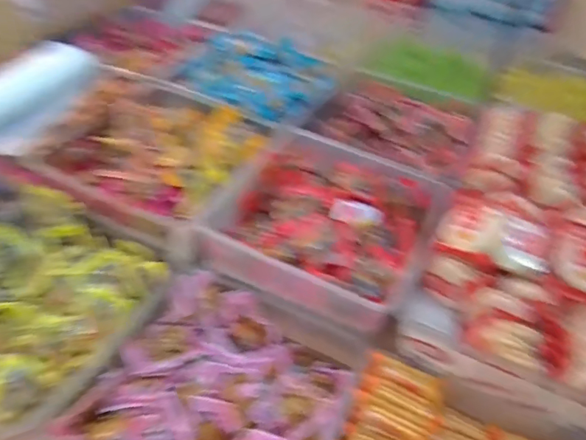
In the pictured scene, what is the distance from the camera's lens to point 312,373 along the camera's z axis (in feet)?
2.211

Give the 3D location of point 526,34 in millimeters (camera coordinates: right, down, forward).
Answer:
(513, -407, 1055)

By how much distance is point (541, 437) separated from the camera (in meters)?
0.602

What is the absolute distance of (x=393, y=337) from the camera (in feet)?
2.040

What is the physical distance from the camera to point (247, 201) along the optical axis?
2.566 ft

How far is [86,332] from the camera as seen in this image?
658mm

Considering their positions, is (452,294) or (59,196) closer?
(452,294)

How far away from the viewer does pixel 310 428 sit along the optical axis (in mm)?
590

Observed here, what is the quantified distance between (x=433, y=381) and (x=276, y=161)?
407 millimetres

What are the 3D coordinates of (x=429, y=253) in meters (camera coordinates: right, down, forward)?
(0.190, 0.047, 0.672)

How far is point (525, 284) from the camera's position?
2.045 feet

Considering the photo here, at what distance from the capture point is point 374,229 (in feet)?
2.335

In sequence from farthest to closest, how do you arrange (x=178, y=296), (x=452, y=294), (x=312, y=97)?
1. (x=312, y=97)
2. (x=178, y=296)
3. (x=452, y=294)

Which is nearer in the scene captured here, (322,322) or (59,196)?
(322,322)

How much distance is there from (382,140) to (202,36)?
48.4 cm

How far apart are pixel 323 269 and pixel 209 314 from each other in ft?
0.591

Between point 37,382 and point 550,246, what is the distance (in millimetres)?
675

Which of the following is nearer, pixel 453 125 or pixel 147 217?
pixel 147 217

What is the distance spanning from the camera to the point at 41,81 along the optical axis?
2.887 feet

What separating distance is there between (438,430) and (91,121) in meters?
0.691

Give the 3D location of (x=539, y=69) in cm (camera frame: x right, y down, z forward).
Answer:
(56.0, -34.3, 109.1)

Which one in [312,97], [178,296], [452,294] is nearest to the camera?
[452,294]

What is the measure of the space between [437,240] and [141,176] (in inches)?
18.37
